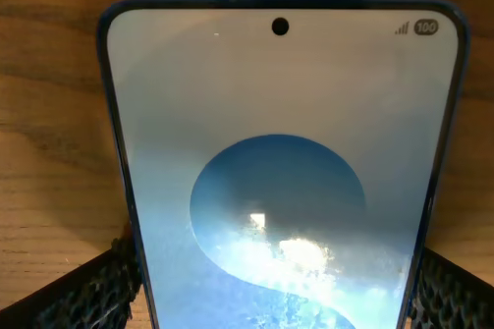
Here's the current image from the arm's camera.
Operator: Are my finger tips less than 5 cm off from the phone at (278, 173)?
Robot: yep
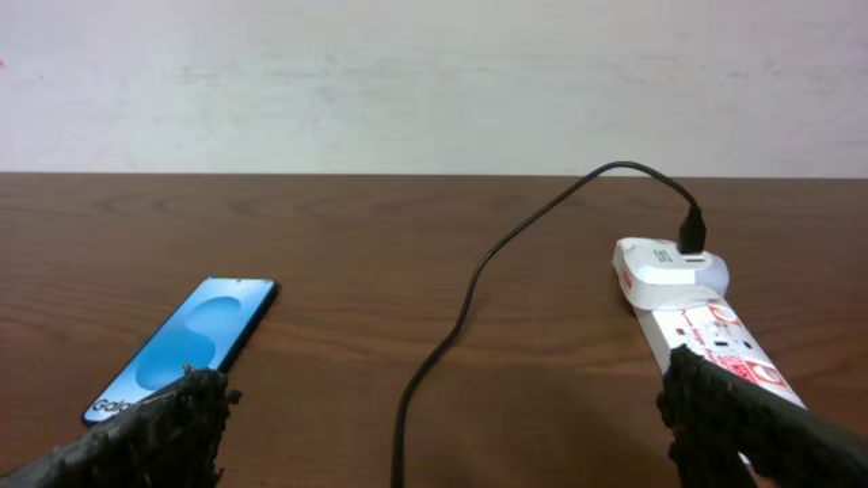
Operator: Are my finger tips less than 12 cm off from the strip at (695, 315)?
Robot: nope
